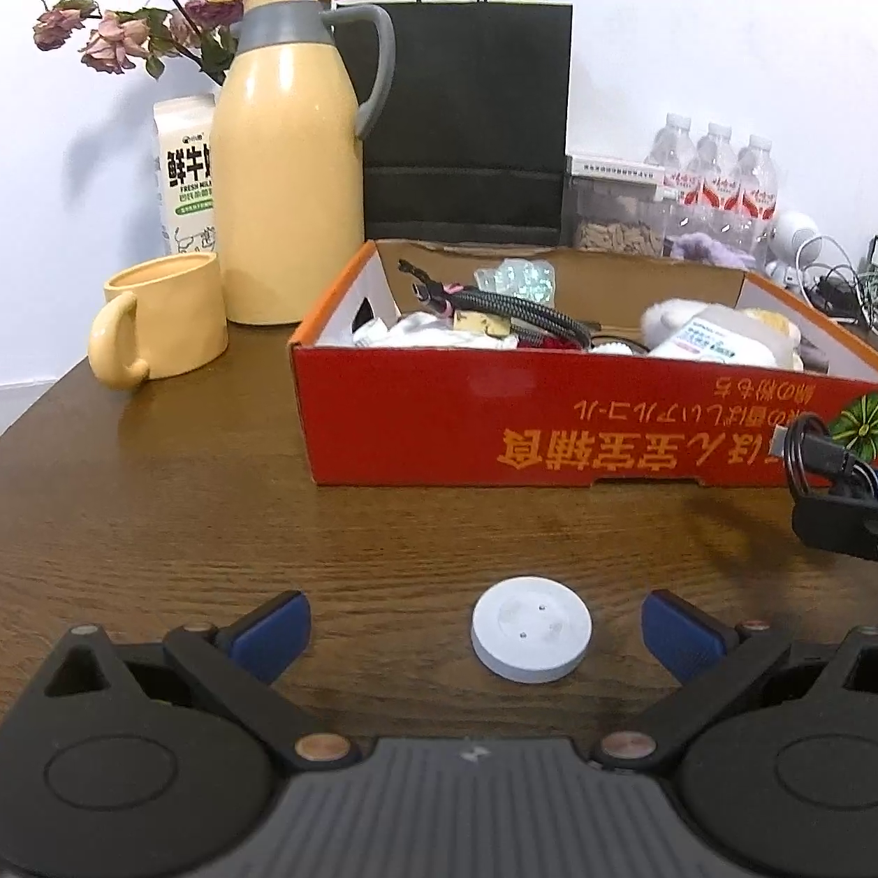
If this photo were rotated 90 degrees counterclockwise, would the yellow ceramic mug be above or below the flat white round plastic disc?
Answer:
Below
Shooting from very close at one fixed distance, which of the flat white round plastic disc or the yellow ceramic mug would need more photos stitched together to cover all of it?
Answer:
The yellow ceramic mug
Suppose the robot's fingers can barely span the flat white round plastic disc. Would they span the yellow ceramic mug?
Answer:
No
If a cover slid in from the right edge of the image, would the flat white round plastic disc be hidden before or after the yellow ceramic mug?
Answer:
Before
Does the yellow ceramic mug fail to be farther from the lens than the flat white round plastic disc?
Answer:
No
Counting pixel columns from the left edge, does the tall yellow thermos jug come before the middle column?
Answer:
Yes
